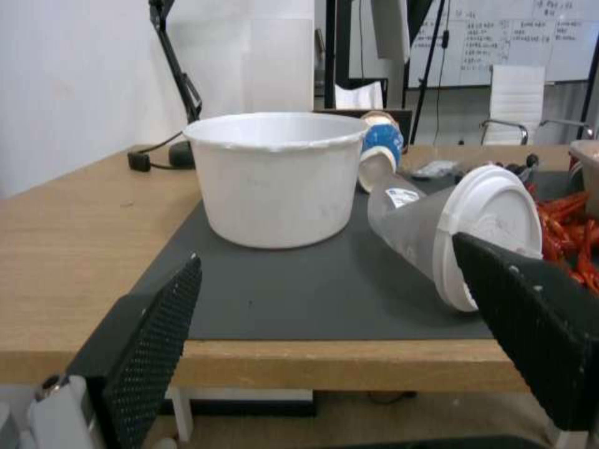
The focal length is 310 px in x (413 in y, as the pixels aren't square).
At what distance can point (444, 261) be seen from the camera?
0.219 meters

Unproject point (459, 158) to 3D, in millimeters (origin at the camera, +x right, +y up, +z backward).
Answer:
(362, 118, -692)

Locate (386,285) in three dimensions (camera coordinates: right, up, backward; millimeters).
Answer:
(79, -39, -279)

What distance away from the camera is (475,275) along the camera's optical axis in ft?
0.343

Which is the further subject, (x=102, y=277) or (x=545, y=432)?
(x=545, y=432)

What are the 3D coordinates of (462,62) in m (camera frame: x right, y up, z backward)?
(1.228, 0.935, -2.306)

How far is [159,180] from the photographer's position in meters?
0.558

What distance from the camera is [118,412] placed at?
6.7cm

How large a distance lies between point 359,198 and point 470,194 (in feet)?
0.830

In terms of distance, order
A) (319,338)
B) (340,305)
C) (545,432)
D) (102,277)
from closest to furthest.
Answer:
(319,338)
(340,305)
(102,277)
(545,432)

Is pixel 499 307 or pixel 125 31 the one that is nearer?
pixel 499 307

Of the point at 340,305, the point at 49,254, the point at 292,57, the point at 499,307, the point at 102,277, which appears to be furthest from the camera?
the point at 292,57

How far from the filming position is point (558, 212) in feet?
1.120

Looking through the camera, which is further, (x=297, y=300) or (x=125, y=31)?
(x=125, y=31)

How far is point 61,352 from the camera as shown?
8.59 inches

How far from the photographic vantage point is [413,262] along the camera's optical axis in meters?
0.256

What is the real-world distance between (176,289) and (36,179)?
1025 millimetres

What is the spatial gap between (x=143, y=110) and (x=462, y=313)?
0.821 metres

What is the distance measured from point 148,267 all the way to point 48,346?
0.324ft

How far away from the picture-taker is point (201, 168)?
1.072 feet

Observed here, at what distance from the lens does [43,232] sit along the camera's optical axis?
1.244ft

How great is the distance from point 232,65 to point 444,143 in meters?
2.420

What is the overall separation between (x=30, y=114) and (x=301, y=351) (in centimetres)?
95.5
